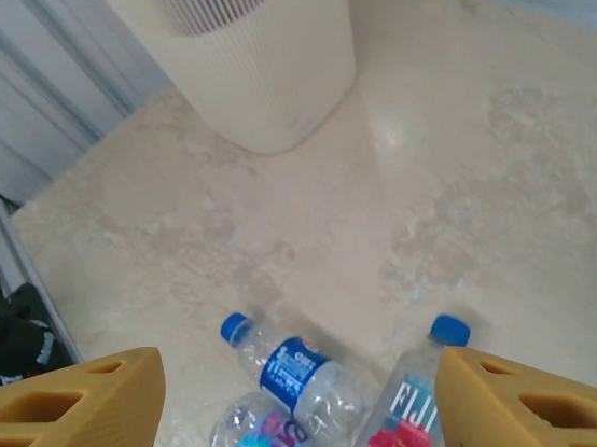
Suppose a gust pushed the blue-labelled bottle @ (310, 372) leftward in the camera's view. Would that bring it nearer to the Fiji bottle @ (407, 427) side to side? no
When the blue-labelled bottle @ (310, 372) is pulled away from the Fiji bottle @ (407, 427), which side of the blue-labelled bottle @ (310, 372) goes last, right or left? right
